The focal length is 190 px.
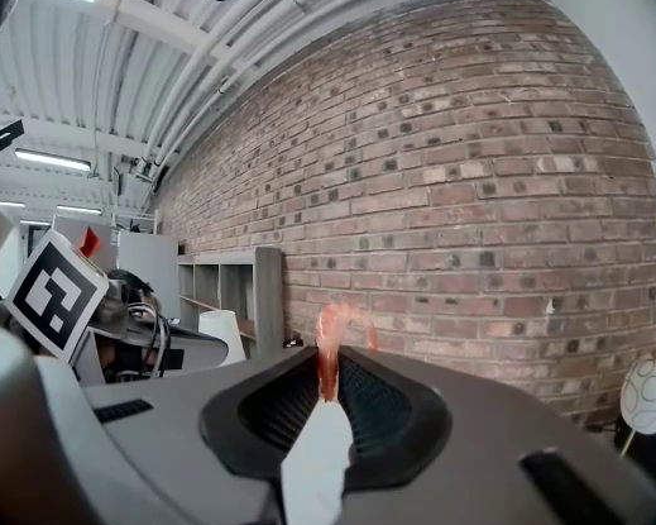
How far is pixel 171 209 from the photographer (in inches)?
73.83

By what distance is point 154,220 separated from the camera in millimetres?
2112

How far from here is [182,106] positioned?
1.227 metres

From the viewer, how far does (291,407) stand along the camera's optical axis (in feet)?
0.255

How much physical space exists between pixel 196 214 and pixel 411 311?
1627 millimetres

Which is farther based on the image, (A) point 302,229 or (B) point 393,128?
(A) point 302,229

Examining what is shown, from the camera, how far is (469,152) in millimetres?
401

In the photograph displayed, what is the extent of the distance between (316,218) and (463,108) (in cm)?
59.5

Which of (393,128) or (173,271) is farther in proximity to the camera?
(173,271)

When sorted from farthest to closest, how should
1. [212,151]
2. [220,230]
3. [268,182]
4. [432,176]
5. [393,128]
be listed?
[212,151], [220,230], [268,182], [393,128], [432,176]

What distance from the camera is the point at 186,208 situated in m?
1.514

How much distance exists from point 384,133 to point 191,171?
1.882 m

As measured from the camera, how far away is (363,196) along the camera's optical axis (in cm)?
57.6

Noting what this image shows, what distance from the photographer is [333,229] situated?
63.4cm

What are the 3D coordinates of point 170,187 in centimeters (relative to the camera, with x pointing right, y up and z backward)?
(-213.4, 99.0, -203.4)

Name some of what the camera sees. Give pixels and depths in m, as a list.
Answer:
- shrimp [333,343]: 0.117 m

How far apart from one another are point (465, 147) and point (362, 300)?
534 millimetres

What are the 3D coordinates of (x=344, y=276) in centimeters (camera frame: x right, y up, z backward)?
(5.3, -4.5, -61.0)
